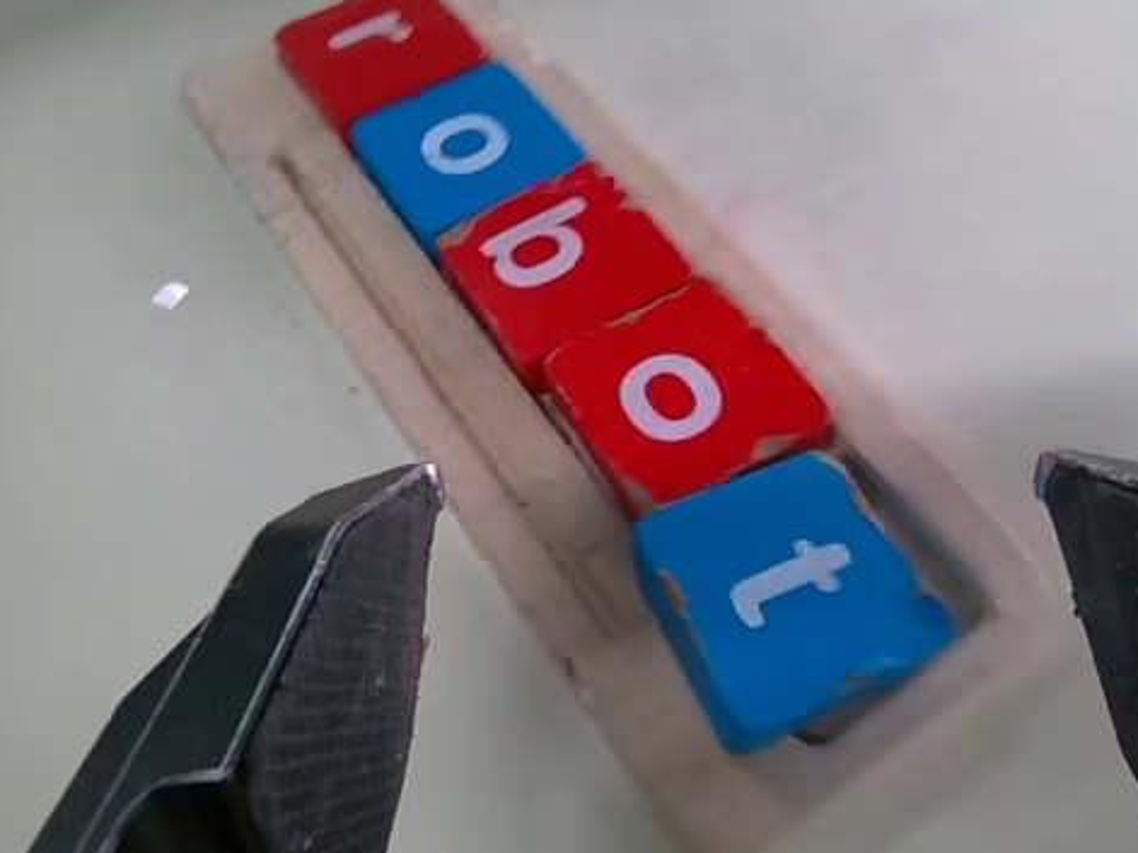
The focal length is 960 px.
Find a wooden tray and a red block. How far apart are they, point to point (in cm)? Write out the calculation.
Wooden tray: at (793, 813), depth: about 11.5 cm
Red block: at (682, 397), depth: about 13.1 cm
Offset across the image: about 5.3 cm
Depth offset = 13.1 - 11.5 = 1.6 cm
Total distance = sqrt(offset across the image^2 + depth offset^2) = sqrt(5.3^2 + 1.6^2) = 5.5 cm
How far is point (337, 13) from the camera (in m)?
0.177
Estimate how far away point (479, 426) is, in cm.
14.2
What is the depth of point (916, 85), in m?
0.179
